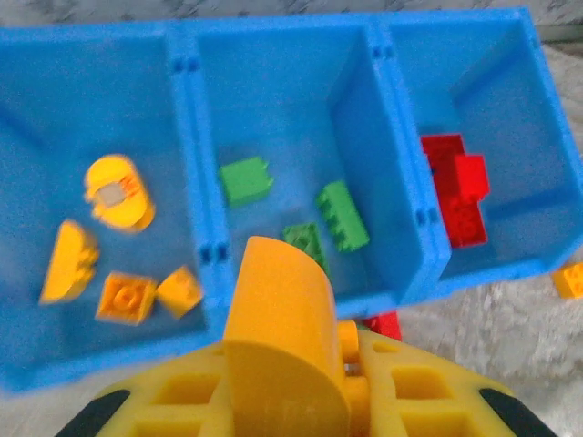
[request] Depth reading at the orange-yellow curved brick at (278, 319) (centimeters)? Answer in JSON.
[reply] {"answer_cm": 6.0}
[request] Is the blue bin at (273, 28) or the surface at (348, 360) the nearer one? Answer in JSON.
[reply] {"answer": "surface at (348, 360)"}
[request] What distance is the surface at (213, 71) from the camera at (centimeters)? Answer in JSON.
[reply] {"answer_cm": 29.8}
